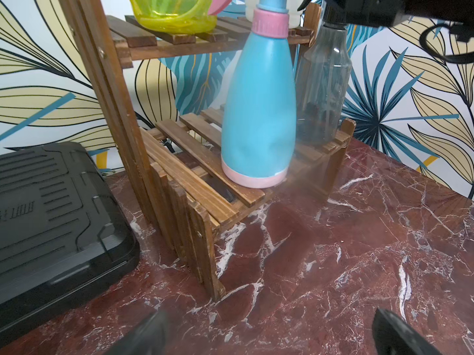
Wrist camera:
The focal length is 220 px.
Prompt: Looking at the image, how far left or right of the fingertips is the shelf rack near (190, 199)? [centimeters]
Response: Maybe 8.3 cm to the left.

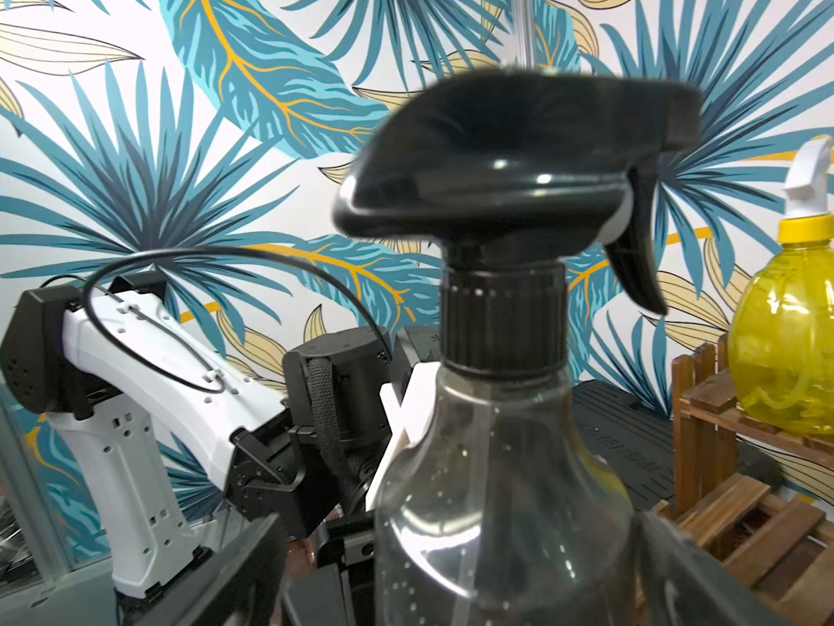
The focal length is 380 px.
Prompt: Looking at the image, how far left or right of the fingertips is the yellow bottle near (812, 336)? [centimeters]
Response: Maybe 23.6 cm to the right.

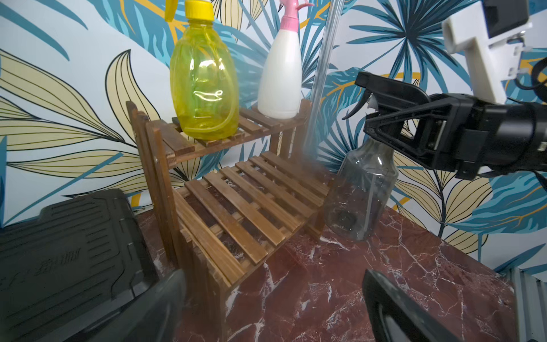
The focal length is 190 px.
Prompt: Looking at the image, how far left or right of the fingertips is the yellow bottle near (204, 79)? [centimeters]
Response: Maybe 7.8 cm to the left.

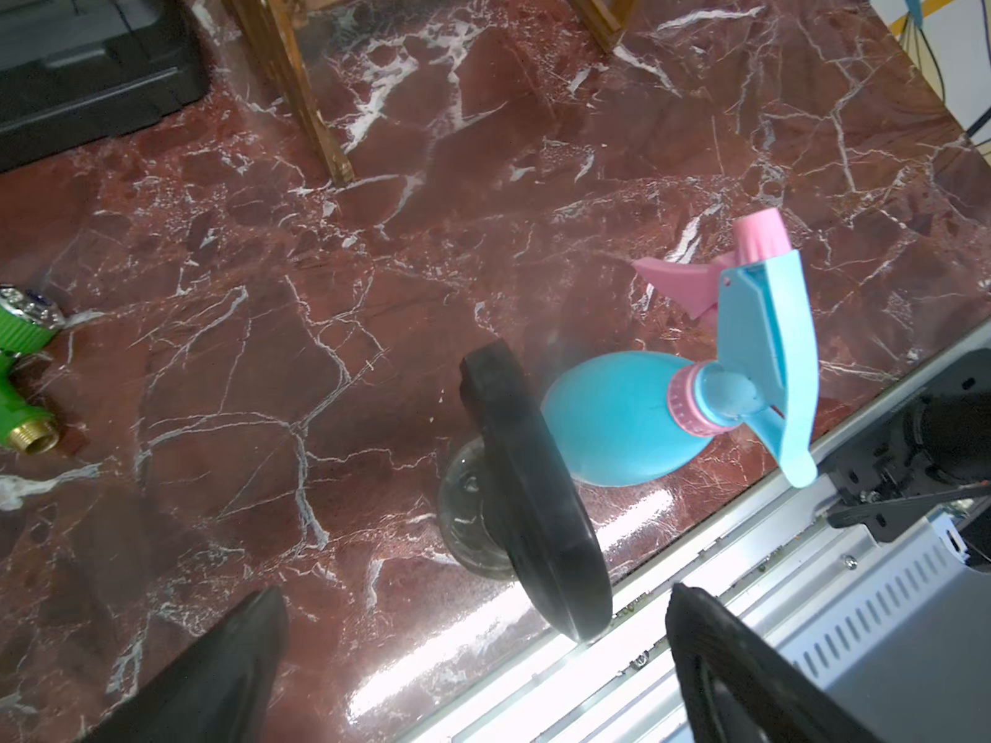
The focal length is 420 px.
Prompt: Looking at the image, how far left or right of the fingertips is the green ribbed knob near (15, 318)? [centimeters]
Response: Maybe 29.3 cm to the left.

